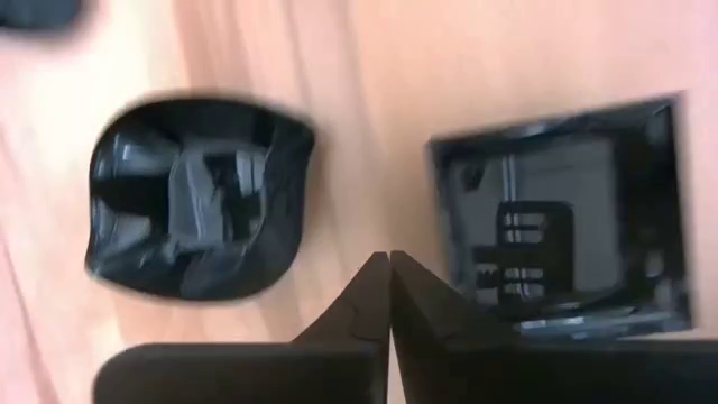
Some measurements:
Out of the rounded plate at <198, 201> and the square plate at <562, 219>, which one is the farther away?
The rounded plate.

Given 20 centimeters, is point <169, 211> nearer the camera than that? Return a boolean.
True

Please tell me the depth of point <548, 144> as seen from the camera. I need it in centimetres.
9.9 centimeters.

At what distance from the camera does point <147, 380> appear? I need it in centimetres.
3.6 centimeters.

